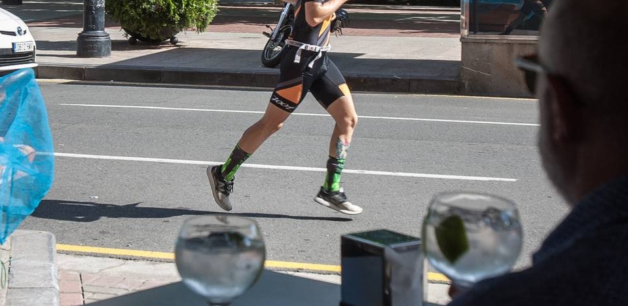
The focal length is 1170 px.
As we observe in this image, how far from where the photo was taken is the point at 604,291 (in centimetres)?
144

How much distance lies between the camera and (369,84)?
1463cm

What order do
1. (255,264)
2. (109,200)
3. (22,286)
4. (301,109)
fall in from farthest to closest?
1. (301,109)
2. (109,200)
3. (22,286)
4. (255,264)

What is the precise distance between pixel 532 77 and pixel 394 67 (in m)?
13.9

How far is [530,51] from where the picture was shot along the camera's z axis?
14334mm

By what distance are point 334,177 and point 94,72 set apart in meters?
8.65

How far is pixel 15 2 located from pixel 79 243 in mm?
25169

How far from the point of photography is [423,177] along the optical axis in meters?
8.51

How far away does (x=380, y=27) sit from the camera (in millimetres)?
24063

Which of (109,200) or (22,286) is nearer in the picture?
(22,286)

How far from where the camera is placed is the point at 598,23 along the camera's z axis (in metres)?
1.53

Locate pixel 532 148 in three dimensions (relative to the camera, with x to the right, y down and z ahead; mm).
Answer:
(1809, -37, 9873)

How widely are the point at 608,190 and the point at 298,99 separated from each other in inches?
215

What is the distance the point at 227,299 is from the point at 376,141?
314 inches

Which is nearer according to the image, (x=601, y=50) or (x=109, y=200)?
(x=601, y=50)

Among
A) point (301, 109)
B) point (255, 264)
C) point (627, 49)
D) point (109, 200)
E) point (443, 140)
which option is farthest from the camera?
point (301, 109)

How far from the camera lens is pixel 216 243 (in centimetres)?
221

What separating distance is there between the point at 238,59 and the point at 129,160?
760cm

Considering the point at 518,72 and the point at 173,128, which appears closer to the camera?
the point at 173,128

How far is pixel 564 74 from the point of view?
1.56 m

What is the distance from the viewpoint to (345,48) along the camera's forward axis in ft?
61.3

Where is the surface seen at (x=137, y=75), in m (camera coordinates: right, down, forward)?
(-2.30, -1.01, 15.15)

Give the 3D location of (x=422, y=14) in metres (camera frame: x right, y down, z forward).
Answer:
(2.71, -3.48, 29.76)
